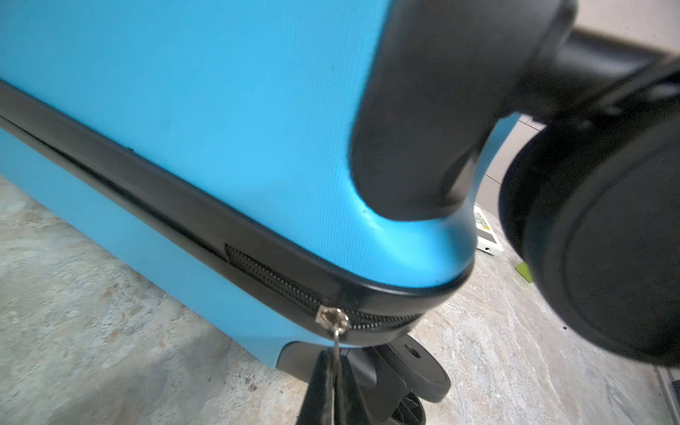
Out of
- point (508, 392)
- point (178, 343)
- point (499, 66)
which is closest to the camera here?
point (499, 66)

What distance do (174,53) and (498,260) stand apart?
1.520 feet

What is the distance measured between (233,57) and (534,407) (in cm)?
33.7

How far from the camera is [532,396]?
23.1cm

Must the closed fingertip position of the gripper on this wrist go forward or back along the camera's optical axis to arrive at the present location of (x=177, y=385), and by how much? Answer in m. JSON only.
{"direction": "forward", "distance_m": 0.054}

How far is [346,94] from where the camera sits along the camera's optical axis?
0.169 feet

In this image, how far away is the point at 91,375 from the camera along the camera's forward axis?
0.139m

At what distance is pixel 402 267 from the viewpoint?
71 mm

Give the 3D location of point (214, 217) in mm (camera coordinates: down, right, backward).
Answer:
(-2, -40, -82)

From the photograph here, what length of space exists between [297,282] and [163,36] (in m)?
0.077

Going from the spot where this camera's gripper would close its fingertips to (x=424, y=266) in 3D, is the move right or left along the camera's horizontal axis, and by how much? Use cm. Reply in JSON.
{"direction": "right", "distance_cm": 3.0}

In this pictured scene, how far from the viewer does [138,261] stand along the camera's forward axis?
158 millimetres

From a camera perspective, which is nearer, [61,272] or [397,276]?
[397,276]

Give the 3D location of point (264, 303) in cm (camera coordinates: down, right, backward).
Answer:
(3.2, -2.8, -10.3)

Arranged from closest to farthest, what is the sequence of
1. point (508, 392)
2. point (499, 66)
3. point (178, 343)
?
1. point (499, 66)
2. point (178, 343)
3. point (508, 392)

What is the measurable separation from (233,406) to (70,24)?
18.3 cm

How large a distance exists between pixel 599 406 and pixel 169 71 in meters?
0.438

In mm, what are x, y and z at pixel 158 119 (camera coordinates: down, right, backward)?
(-31, -54, -75)

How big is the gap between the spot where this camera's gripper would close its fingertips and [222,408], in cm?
10.2

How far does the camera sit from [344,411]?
62mm

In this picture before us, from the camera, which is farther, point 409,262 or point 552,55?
point 409,262

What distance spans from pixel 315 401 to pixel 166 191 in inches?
3.16

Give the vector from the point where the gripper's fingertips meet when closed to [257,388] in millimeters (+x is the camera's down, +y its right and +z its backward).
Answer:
(53, -48, -66)

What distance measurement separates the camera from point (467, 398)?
8.11 inches

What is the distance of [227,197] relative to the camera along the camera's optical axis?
0.079 metres

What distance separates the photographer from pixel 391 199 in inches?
2.50

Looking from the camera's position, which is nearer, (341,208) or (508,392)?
(341,208)
